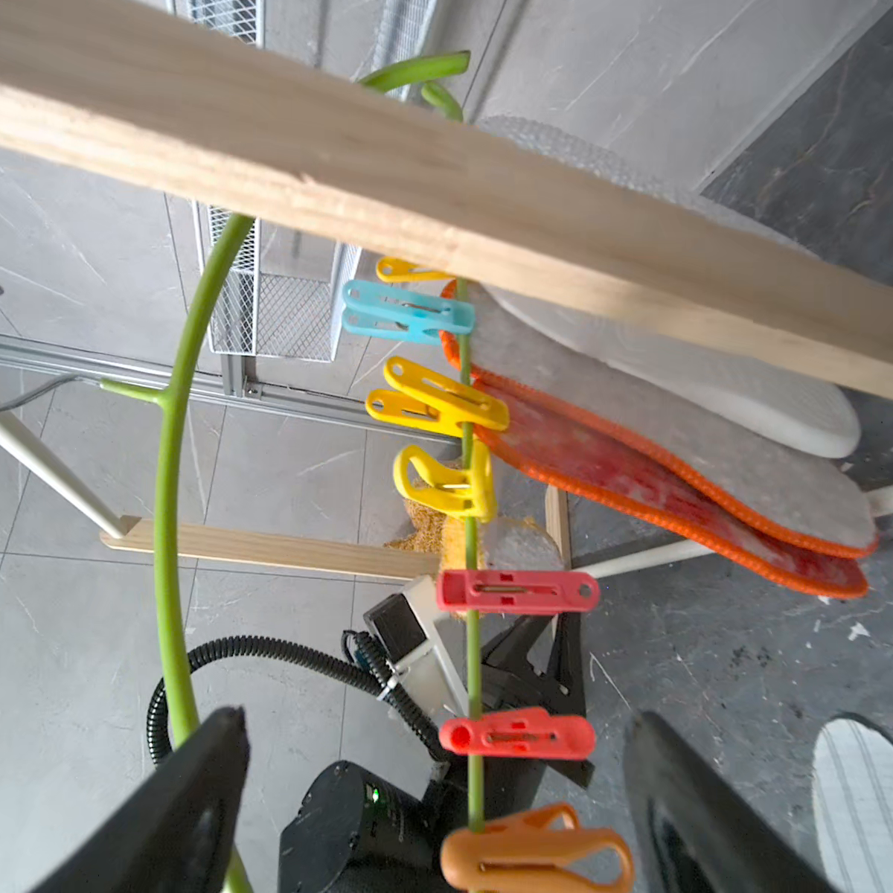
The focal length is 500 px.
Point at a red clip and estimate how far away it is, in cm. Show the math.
Location: (529, 733)
Endpoints: (441, 727), (595, 736)
Size in the image = √((595 − 441)² + (736 − 727)²) = 154 px
Actual size ≈ 5.0 cm
Depth = focal length × actual size / size in the image = 500 × 5.0 / 154 = 16.2 cm
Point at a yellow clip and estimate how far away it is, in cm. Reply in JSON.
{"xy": [460, 494], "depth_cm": 18.9}
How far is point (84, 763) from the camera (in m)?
0.661
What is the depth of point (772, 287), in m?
0.124
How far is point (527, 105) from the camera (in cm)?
41.0
